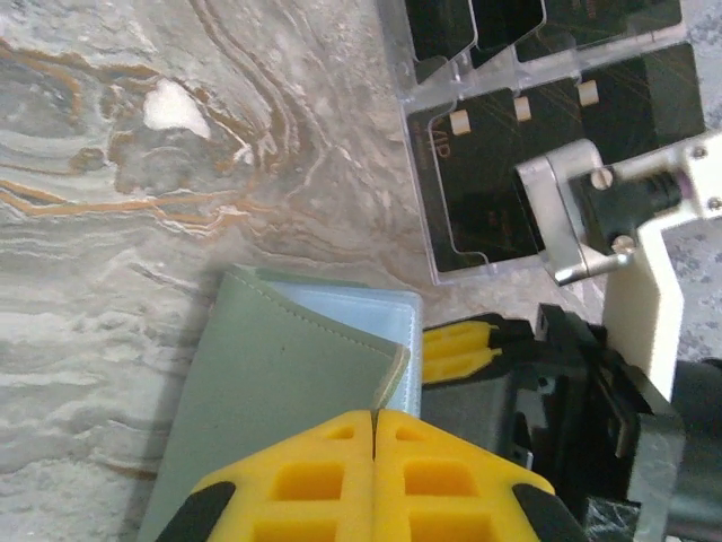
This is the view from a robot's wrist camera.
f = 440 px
**Question:** Under 10 inches from the camera, the point at (x=151, y=24)?
**Answer:** yes

**Question:** Does the point at (x=196, y=138) lie farther from the camera than the point at (x=173, y=498)?
**Answer:** yes

**Question:** Estimate the camera's range to the point at (x=78, y=273). I need it in inches.
**Answer:** 4.8 inches

**Question:** Please compute the straight-line distance between the point at (x=196, y=138) and the point at (x=173, y=498). I need it in inches.
**Answer:** 4.4 inches

**Question:** What's nearer the camera in this picture, the point at (x=563, y=463) or the point at (x=446, y=267)?
**Answer:** the point at (x=563, y=463)

**Question:** What is the direct line distance between the point at (x=563, y=463) and the point at (x=446, y=267) in inches?
**Answer:** 4.9 inches

**Question:** The point at (x=244, y=280) — depth in inches?
**Answer:** 5.5 inches

**Question:** What's the straight distance from the point at (x=151, y=24) over to the point at (x=78, y=273) in inches?
**Answer:** 3.3 inches

